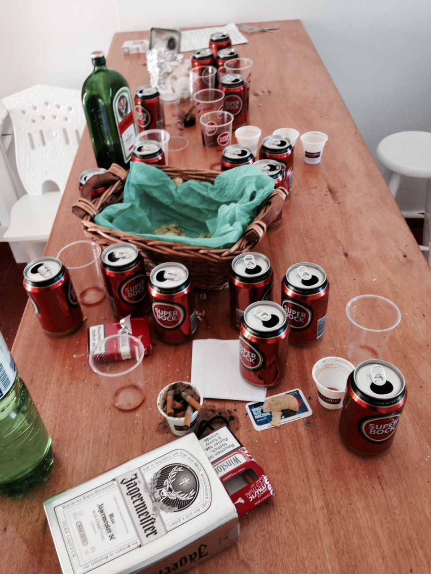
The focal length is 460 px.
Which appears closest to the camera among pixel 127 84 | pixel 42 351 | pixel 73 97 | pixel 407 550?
pixel 407 550

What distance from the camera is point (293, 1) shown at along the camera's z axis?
7.28 ft

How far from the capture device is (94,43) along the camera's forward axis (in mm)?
2424

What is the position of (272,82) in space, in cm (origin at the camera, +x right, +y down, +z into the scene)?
(23, -81, 184)

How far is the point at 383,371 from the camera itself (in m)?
0.66

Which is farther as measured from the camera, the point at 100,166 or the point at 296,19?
the point at 296,19

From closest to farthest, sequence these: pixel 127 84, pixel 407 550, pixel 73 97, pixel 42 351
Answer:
pixel 407 550 < pixel 42 351 < pixel 127 84 < pixel 73 97

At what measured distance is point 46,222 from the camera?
79.7 inches

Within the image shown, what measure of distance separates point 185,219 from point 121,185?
173 millimetres

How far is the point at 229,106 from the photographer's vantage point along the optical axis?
1524 millimetres

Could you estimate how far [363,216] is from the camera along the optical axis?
46.6 inches

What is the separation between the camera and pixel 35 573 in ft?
1.98

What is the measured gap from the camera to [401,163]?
201 centimetres

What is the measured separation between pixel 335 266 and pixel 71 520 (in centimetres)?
73

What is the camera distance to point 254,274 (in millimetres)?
819

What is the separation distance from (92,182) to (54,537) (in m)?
0.71

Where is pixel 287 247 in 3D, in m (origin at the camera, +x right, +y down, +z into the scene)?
(0.17, -0.10, 1.11)

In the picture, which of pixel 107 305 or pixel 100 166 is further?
pixel 100 166

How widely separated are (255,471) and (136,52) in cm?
199

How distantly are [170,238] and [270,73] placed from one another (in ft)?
4.22

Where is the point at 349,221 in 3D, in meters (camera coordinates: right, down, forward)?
(0.34, -0.17, 1.17)

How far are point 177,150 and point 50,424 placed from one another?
3.36 ft

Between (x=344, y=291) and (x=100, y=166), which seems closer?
(x=344, y=291)
